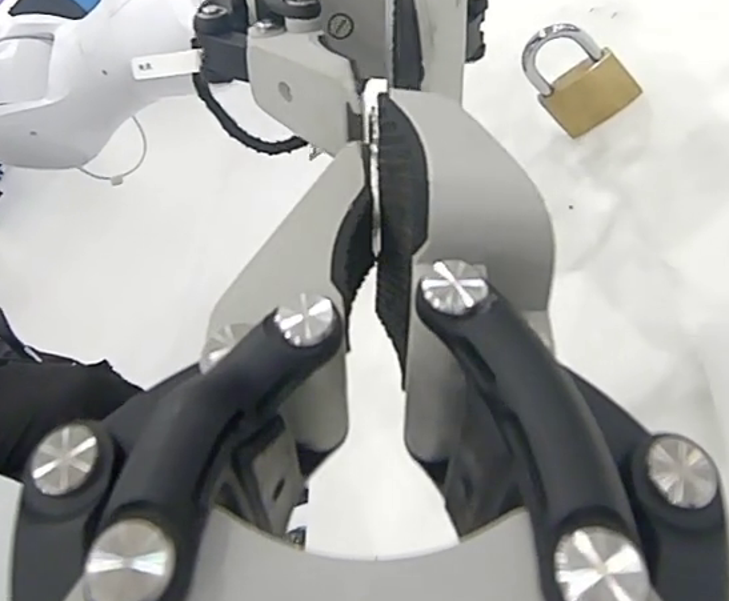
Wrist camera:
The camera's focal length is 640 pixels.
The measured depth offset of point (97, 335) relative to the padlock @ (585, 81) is 227.3 centimetres.
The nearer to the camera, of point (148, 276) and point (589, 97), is point (589, 97).
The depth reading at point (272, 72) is 18.3 centimetres.
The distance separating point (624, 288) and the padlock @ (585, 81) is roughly 11.3 centimetres.
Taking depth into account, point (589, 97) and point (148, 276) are 243.0 centimetres apart.
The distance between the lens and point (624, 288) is 27.9 centimetres.
